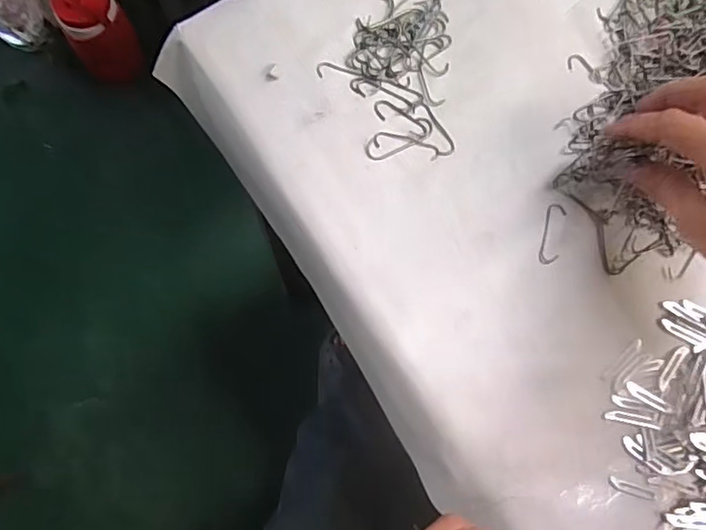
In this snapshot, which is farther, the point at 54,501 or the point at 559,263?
the point at 54,501

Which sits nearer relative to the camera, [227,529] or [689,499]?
[689,499]

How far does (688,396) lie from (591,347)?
0.064m

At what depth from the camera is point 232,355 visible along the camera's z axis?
4.308ft

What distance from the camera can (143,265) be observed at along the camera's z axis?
1226mm

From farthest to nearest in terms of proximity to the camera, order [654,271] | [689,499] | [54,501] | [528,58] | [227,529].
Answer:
1. [227,529]
2. [54,501]
3. [528,58]
4. [654,271]
5. [689,499]

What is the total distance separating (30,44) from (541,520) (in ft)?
4.611

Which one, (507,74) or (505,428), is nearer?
(505,428)

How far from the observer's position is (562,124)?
1.308ft

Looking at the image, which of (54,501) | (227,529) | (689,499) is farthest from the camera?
(227,529)

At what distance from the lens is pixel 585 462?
1.124 feet

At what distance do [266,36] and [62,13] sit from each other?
3.052ft

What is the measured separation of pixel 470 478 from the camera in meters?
0.335

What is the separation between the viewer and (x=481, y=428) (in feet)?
1.118

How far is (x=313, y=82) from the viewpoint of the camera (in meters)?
0.401

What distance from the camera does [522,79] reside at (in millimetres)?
408

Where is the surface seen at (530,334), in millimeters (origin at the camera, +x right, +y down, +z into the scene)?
(115, 46, 360)

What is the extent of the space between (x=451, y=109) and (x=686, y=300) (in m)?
0.203

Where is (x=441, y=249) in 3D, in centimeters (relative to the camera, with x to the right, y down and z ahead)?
(5.9, -0.9, 37.4)

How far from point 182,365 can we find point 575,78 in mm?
1078

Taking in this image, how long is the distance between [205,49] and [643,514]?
422 millimetres

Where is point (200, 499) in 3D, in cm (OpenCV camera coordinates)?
(-34.7, 53.3, 119.9)

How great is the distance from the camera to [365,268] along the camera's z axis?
36.6cm
